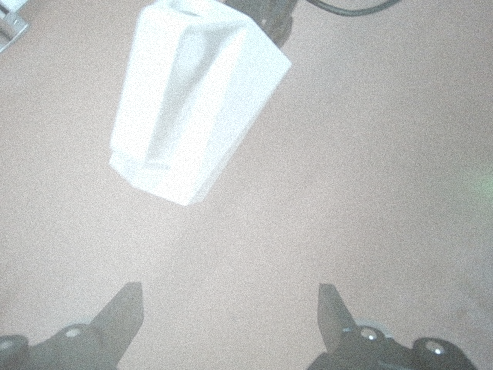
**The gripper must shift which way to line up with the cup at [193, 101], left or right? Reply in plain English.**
Left for the cup at [193, 101].

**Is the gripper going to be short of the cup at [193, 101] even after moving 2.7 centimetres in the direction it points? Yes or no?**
yes

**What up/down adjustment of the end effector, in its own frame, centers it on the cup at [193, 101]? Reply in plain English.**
About 11.8 centimetres up.

